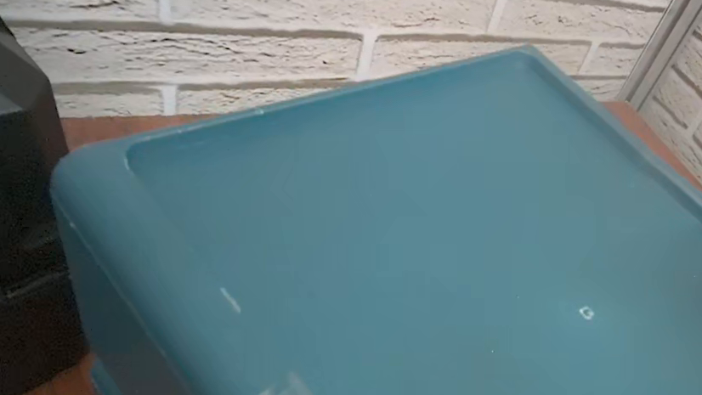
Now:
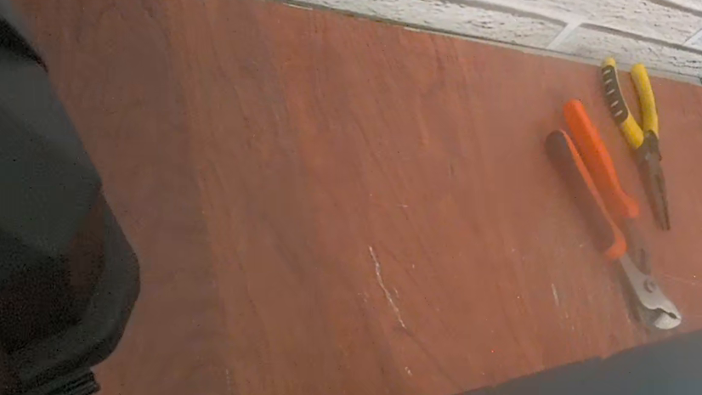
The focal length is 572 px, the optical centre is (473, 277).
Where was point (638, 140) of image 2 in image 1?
hidden
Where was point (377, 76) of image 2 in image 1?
hidden
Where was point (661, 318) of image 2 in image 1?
hidden
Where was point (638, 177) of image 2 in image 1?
hidden
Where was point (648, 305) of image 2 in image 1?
hidden
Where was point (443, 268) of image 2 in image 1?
hidden
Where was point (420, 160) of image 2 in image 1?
hidden
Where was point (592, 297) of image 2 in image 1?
hidden
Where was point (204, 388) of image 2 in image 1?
hidden
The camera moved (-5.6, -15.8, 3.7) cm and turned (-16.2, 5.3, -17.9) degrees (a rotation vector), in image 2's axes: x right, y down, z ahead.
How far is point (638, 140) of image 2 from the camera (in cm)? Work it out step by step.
Match in image 1: hidden, so can't triangulate
Estimated depth ≈ 53.8 cm
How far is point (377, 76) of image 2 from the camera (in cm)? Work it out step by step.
Match in image 1: hidden, so can't triangulate
Estimated depth ≈ 40.5 cm
